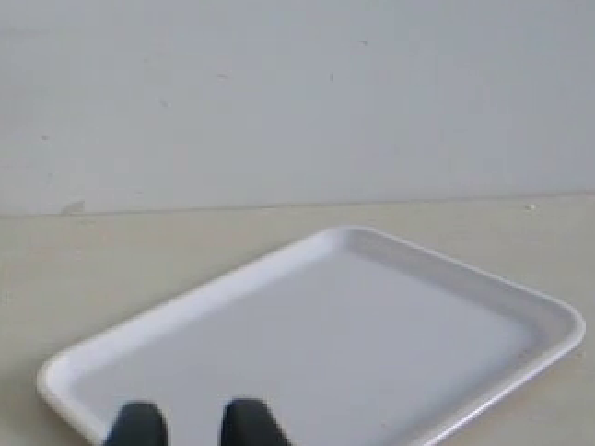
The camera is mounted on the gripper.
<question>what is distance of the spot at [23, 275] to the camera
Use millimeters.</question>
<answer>623 millimeters</answer>
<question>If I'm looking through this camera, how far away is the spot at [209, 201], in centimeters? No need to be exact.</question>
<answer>70 centimeters</answer>
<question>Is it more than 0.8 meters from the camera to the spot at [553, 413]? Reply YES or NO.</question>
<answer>NO</answer>
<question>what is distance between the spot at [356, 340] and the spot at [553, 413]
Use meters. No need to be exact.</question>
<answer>0.11 meters</answer>
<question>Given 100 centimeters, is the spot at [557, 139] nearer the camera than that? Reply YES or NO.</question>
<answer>YES</answer>
